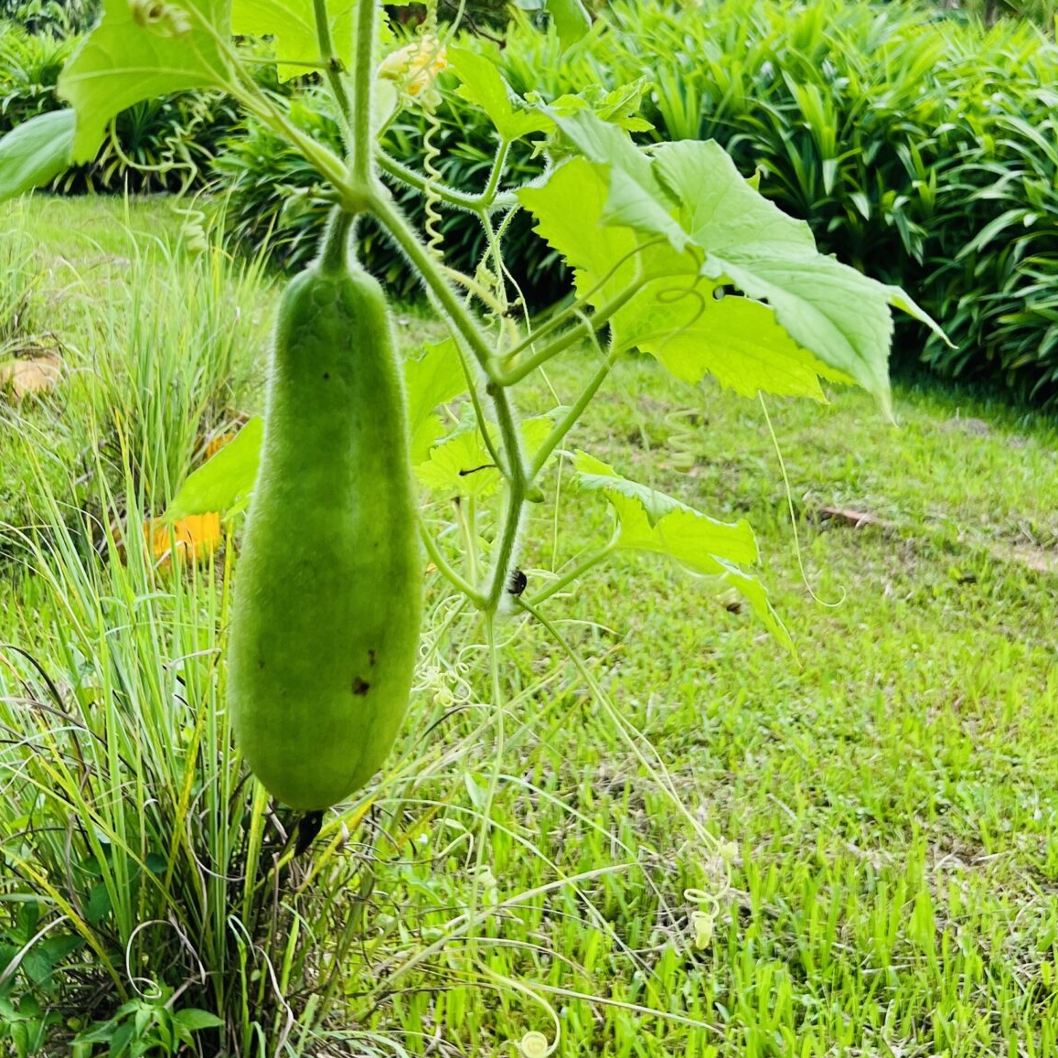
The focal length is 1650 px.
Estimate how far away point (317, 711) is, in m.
0.817
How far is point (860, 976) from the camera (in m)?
2.319
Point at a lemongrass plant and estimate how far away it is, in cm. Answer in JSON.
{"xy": [129, 906], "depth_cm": 195.3}
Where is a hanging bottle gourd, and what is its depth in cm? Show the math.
Pixel: (325, 548)
Endpoints: (312, 810), (345, 220)
Size in the image = sqrt((345 - 312)**2 + (810 - 220)**2) = 591 px
True size ~ 29.5 cm
Distance from the camera = focal length * true size / size in the image = 1650 * 29.5 / 591 = 82.4 cm
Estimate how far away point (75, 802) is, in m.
1.984
